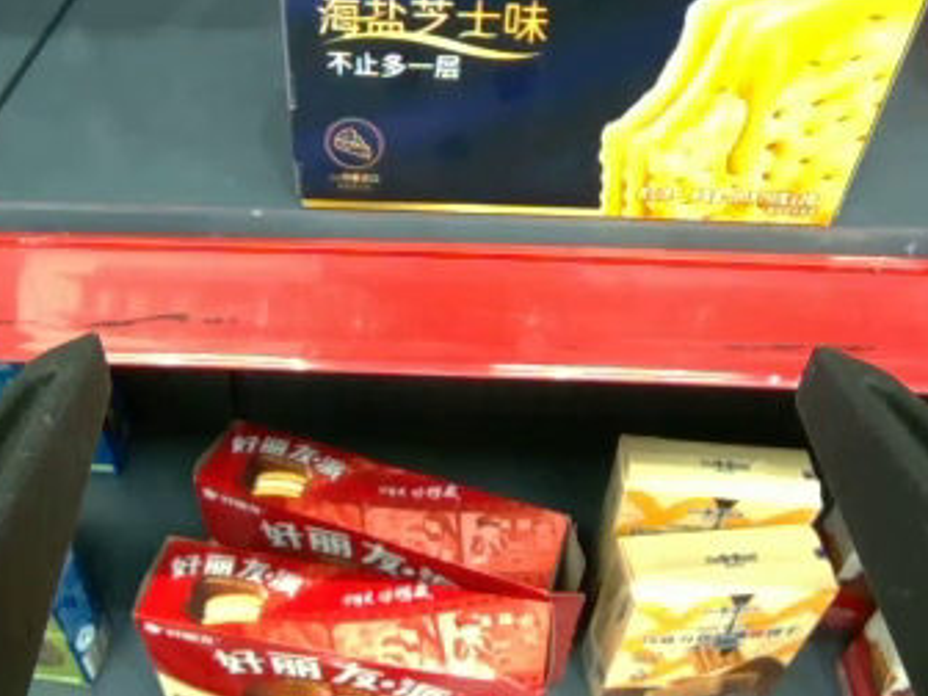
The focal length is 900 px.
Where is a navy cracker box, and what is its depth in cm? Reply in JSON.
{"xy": [617, 62], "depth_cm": 23.5}
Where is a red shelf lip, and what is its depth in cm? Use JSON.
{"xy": [446, 310], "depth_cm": 27.7}
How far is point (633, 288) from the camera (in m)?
0.27
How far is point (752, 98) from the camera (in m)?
0.24
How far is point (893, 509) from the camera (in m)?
0.10
